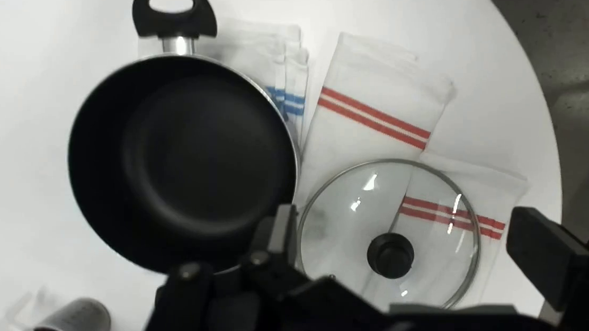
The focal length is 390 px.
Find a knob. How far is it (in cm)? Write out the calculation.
Position in the image: (391, 256)
Edge pixels: (367, 248), (412, 262)
Size in the image = sqrt((412 - 367)^2 + (262 - 248)^2) = 47 px
True size ≈ 6.0 cm
Depth = focal length * true size / size in the image = 390 * 6.0 / 47 = 49.8 cm
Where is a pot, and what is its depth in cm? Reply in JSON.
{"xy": [199, 148], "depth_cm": 49.8}
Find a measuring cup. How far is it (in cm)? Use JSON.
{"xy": [89, 320], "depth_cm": 52.1}
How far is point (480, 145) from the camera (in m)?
0.506
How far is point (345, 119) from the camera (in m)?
0.506
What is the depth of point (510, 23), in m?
1.213
